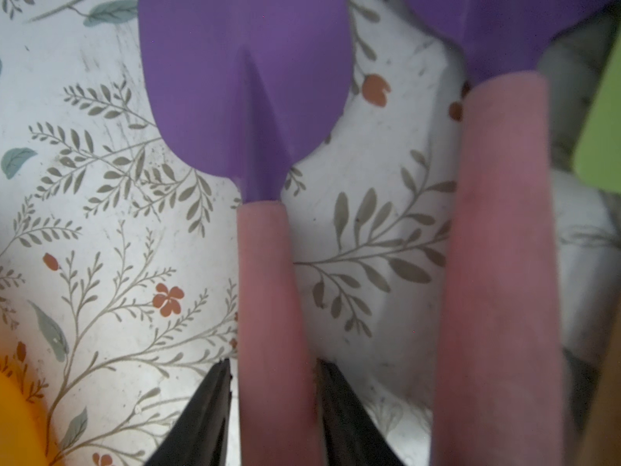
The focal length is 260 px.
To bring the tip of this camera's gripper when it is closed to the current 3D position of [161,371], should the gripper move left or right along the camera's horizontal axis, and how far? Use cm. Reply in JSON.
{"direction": "left", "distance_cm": 5.3}

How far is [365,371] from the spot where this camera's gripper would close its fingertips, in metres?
0.031

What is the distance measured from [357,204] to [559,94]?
6.2 centimetres

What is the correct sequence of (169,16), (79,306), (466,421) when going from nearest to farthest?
(466,421), (169,16), (79,306)

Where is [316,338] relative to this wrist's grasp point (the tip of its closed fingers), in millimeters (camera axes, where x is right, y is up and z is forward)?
(14, 13, 3)

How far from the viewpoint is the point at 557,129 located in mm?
84

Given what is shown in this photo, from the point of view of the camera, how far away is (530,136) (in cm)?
6.9

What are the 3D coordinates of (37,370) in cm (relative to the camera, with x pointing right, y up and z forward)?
(-13.8, -6.5, 11.5)

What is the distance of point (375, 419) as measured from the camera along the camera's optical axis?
98 mm

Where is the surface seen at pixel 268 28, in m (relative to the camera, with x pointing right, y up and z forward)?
(-0.015, 0.065, 0.086)

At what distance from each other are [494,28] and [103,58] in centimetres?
13.8

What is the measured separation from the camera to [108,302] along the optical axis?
0.107 metres

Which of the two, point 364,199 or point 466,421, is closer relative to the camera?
point 466,421

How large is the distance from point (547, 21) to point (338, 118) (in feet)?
0.186

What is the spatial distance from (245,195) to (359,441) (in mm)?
74

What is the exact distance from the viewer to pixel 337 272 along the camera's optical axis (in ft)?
0.312

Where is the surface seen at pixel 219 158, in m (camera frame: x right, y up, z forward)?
(-0.034, 0.026, 0.092)

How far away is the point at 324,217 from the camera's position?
9.4 centimetres

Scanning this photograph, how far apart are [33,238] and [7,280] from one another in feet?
0.094

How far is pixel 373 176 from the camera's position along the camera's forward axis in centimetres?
9.1

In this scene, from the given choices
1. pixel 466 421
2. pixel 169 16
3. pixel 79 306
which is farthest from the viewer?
pixel 79 306

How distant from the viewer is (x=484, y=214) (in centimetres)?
7.0

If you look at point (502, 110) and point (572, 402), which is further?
point (572, 402)

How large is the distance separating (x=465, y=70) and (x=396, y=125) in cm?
2.3

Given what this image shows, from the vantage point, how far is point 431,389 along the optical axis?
3.76 inches

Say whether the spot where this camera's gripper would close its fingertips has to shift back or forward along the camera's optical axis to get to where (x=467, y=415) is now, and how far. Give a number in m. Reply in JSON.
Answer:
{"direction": "back", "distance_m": 0.028}

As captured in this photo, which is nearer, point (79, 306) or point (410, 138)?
point (410, 138)
